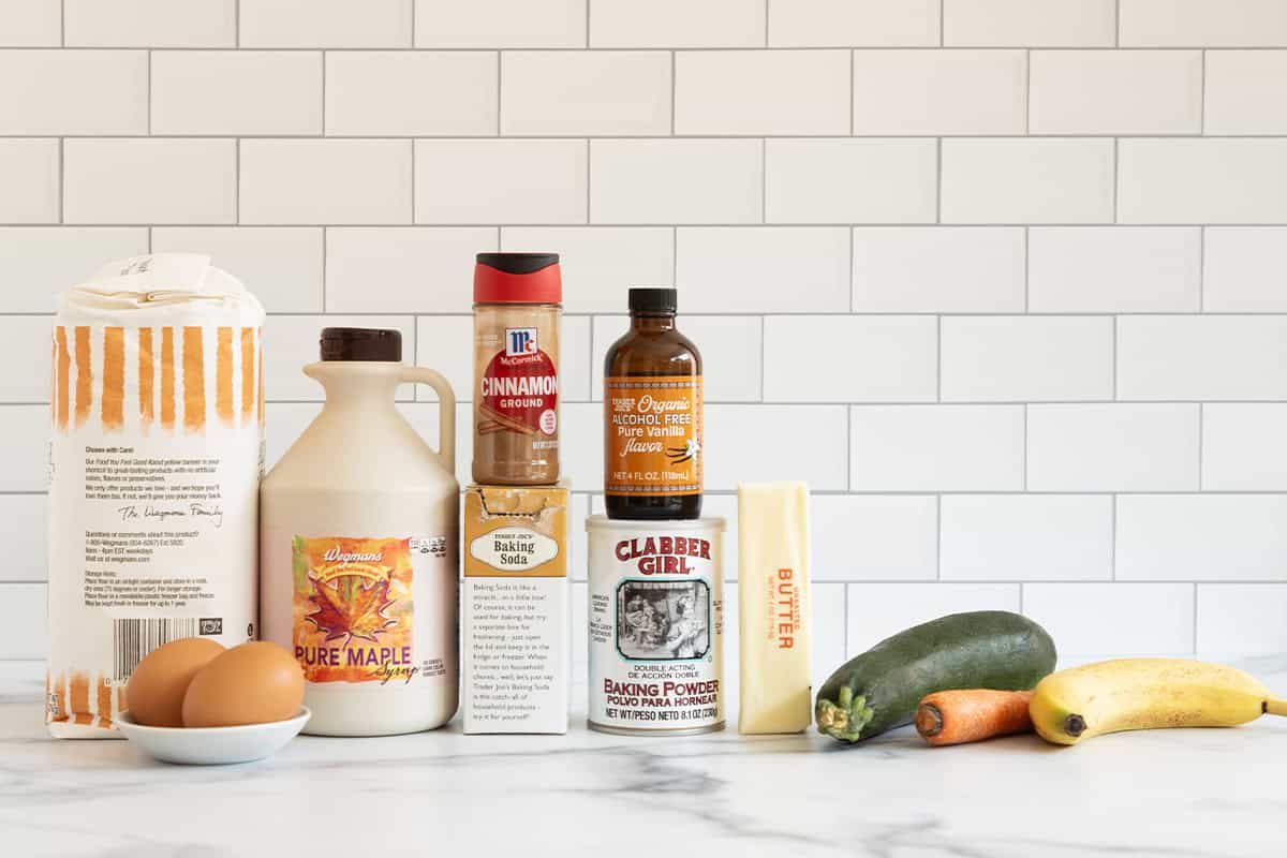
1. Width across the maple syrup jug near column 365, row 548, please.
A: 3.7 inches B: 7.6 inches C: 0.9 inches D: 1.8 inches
A
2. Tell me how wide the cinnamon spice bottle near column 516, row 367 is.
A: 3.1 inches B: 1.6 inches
B
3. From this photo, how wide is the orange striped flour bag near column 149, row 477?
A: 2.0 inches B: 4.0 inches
B
